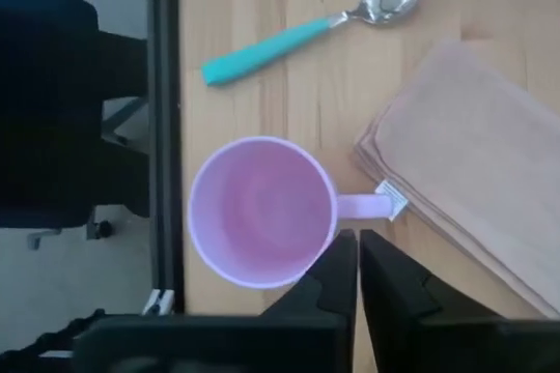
The arm's lateral step to align the jaws with the lilac mug at column 263, row 210 is 6.2 centimetres to the left.
The remaining forward travel before the fingers are even with the lilac mug at column 263, row 210 is 16.1 centimetres.
